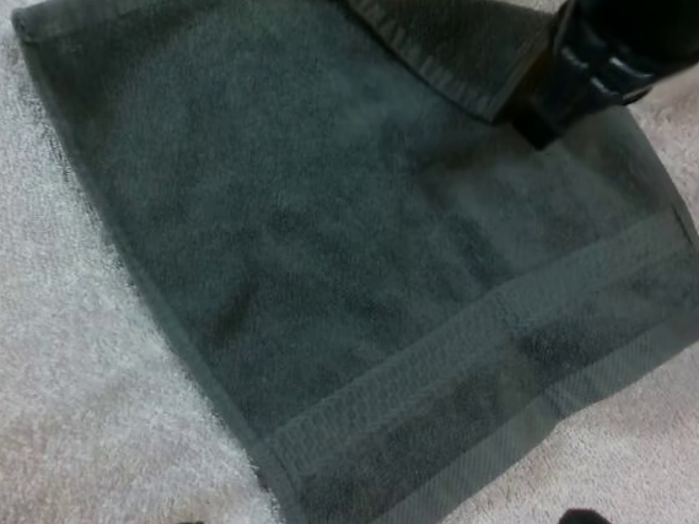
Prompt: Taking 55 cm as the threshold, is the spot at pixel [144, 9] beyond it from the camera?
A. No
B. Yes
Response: A

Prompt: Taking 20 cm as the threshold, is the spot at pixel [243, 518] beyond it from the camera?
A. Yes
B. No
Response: A

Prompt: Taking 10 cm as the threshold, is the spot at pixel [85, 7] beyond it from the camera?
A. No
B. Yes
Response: B

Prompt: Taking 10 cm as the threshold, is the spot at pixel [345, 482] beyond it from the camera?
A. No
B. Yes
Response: B

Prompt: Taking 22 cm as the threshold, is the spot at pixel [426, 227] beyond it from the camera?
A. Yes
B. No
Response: A

